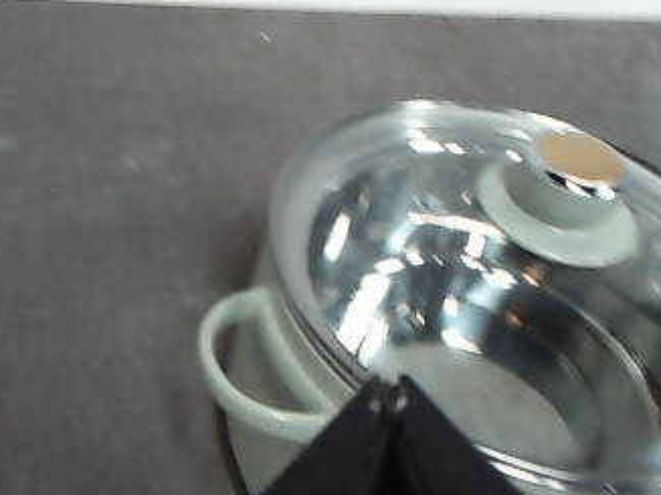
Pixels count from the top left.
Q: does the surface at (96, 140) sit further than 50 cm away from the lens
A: yes
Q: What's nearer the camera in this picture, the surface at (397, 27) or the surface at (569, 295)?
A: the surface at (569, 295)
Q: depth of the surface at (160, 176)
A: 62.1 cm
